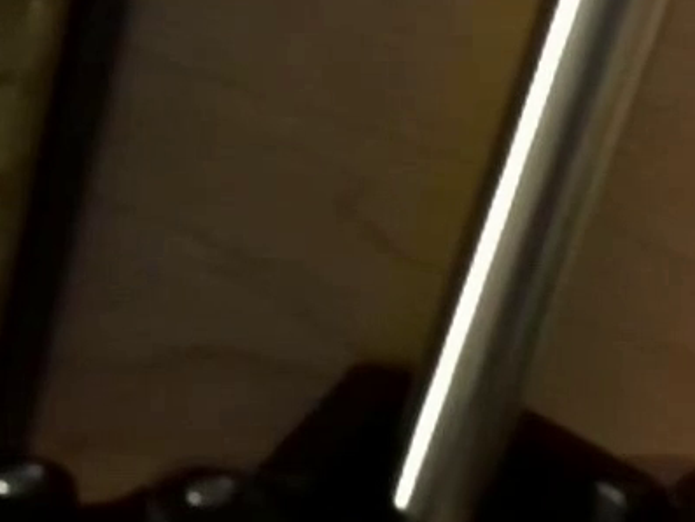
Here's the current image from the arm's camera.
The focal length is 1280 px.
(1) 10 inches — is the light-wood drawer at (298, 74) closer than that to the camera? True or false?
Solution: True.
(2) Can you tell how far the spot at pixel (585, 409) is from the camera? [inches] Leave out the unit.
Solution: 6.9
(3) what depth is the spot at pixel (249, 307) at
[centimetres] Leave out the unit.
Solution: 15.9
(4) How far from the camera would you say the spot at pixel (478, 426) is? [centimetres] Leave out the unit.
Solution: 13.3
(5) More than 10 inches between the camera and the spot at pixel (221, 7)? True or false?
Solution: False.
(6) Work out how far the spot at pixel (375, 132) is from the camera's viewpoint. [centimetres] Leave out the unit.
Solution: 15.4
